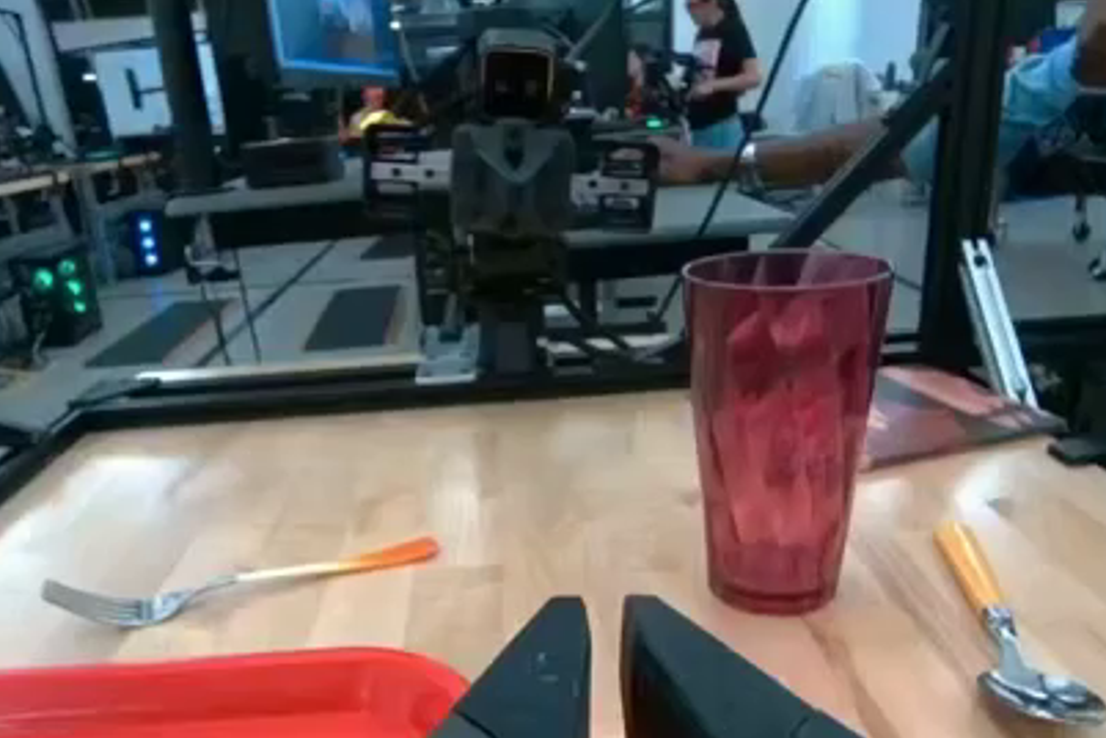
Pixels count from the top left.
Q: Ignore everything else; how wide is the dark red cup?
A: Best guess: 0.074 m.
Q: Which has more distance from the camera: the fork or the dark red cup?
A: The fork is further.
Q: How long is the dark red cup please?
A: My estimate is 0.174 m.
